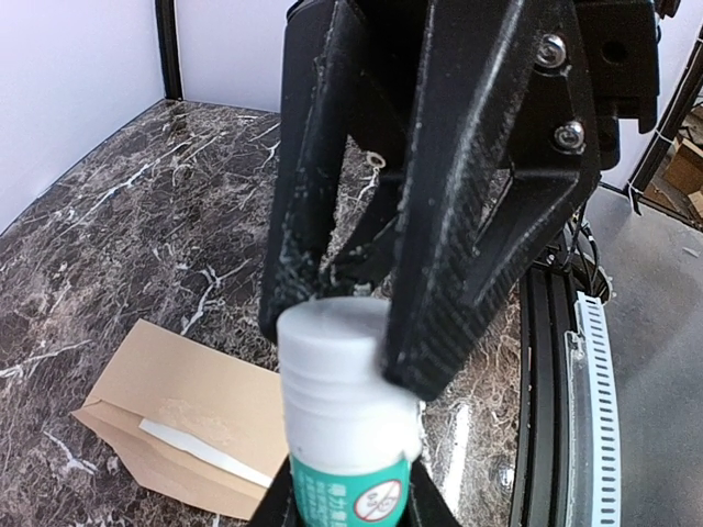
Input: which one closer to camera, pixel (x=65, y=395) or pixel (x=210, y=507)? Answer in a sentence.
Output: Of pixel (x=65, y=395) and pixel (x=210, y=507), the camera is closer to pixel (x=210, y=507).
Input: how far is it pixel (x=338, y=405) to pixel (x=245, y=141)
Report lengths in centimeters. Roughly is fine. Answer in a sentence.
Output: distance from pixel (x=338, y=405) to pixel (x=245, y=141) is roughly 60 centimeters
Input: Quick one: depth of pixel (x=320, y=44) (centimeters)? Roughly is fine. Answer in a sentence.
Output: Measured from the camera, pixel (x=320, y=44) is 7 centimeters away.
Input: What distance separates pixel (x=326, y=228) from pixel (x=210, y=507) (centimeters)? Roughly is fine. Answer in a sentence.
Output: The 3D distance between pixel (x=326, y=228) and pixel (x=210, y=507) comes to 25 centimeters.
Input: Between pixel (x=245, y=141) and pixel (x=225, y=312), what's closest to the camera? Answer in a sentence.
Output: Of pixel (x=225, y=312) and pixel (x=245, y=141), the one nearer the lens is pixel (x=225, y=312).
